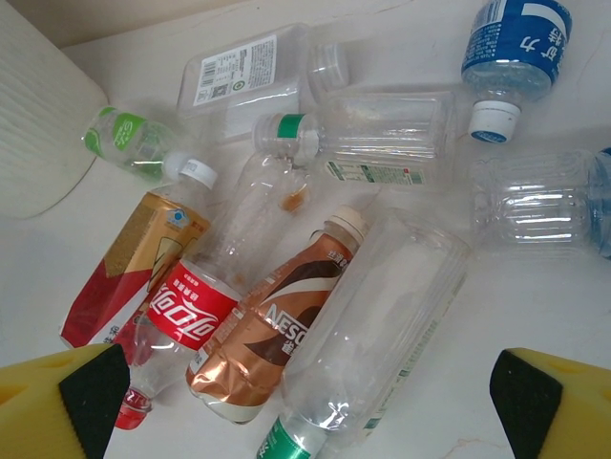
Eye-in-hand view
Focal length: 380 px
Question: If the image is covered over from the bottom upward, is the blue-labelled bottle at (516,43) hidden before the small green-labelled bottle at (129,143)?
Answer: no

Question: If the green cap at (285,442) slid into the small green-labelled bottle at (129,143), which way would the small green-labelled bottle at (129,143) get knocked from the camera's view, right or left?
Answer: left

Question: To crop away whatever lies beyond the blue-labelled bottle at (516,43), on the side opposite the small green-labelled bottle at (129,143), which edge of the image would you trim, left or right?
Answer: right

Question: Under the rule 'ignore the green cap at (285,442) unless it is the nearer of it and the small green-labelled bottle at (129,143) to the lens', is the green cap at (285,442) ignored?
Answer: no

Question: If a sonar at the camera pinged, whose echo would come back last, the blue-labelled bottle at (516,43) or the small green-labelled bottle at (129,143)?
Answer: the small green-labelled bottle

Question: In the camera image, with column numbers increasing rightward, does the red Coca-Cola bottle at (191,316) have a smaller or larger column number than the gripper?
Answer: smaller

